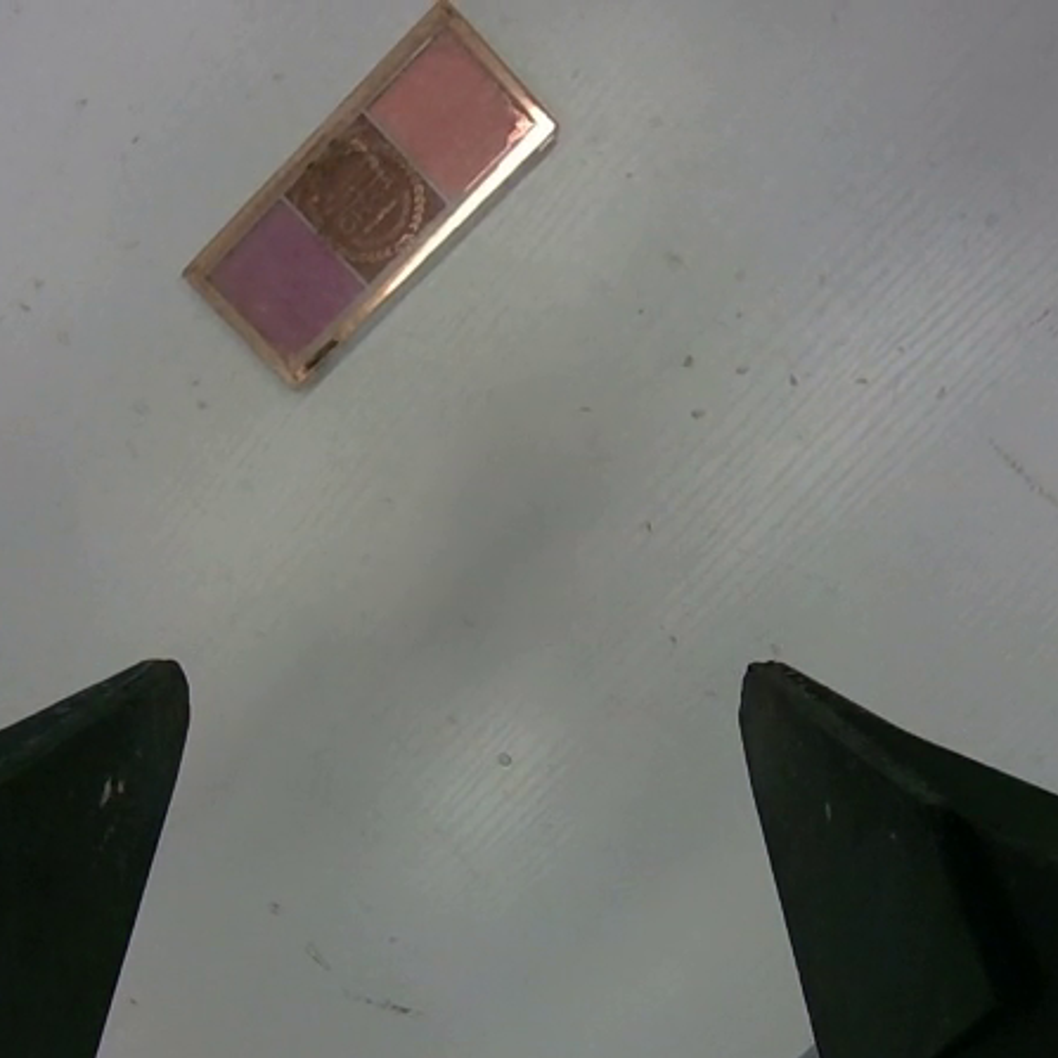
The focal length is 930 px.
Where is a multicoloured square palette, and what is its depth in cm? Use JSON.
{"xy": [439, 128], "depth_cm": 25.7}
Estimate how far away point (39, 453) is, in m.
0.28
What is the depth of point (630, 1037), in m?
0.31
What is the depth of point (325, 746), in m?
0.29
